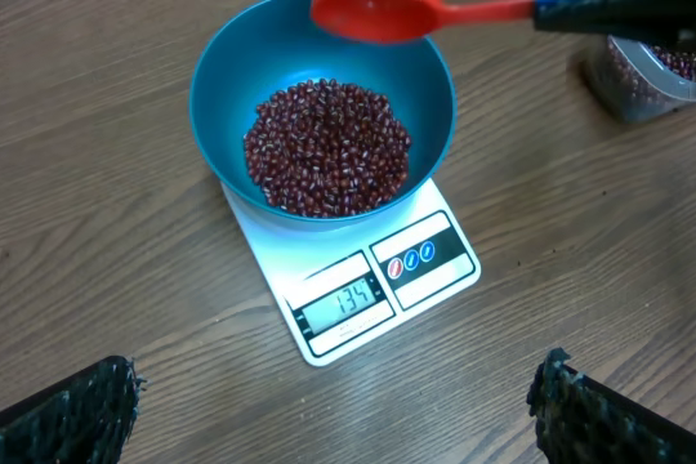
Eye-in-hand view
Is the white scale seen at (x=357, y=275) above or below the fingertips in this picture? above
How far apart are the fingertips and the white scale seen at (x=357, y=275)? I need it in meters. 0.223
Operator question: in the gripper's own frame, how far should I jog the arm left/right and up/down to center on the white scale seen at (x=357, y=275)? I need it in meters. right: 0.013; down: 0.097
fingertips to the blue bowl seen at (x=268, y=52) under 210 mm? no
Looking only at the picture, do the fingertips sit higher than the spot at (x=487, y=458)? yes
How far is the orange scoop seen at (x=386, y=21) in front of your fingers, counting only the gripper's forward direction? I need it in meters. 0.173
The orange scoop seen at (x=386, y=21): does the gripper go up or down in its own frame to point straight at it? up
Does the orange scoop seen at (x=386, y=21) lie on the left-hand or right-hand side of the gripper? right
